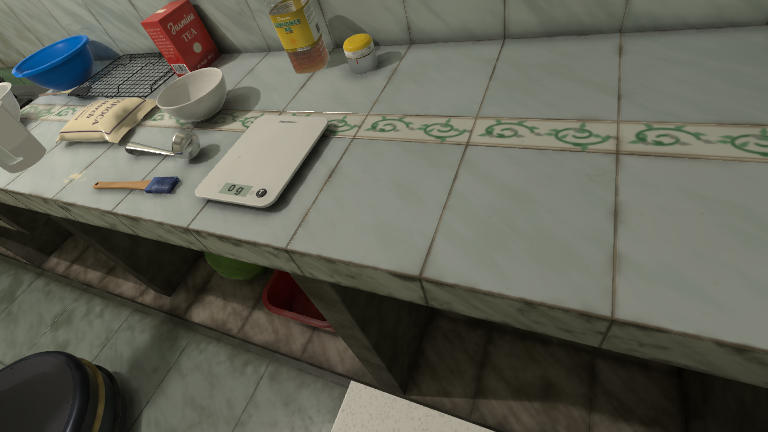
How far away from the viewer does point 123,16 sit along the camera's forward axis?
3.585 feet

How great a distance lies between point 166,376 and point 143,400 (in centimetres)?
10.4

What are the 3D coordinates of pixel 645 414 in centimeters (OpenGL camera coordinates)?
(68.8, -52.2, -99.1)

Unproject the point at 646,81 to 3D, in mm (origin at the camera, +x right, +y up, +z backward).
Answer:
(400, 205, -573)

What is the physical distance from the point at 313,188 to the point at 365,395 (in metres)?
0.337

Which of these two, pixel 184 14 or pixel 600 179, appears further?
pixel 184 14

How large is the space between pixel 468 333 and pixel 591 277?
90.2 cm

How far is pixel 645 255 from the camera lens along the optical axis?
40.0 cm

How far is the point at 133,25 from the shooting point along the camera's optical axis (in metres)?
1.107

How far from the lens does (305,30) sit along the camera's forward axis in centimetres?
78.1

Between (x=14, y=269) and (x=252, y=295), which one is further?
(x=14, y=269)

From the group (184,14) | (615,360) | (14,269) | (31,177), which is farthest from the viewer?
(14,269)

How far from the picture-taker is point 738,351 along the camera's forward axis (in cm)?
33.4

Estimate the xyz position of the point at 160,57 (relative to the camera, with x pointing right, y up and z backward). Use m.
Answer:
(-0.682, 0.483, -1.149)

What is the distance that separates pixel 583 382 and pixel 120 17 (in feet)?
5.587

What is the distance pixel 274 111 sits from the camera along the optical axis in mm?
786

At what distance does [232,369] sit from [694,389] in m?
1.428

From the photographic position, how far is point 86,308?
5.895 feet

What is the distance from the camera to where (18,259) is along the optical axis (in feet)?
6.889

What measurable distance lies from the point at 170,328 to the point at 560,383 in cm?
150.8

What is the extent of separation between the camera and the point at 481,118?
2.001 feet

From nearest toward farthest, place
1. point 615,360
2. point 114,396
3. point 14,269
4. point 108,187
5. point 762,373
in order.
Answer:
1. point 762,373
2. point 108,187
3. point 615,360
4. point 114,396
5. point 14,269
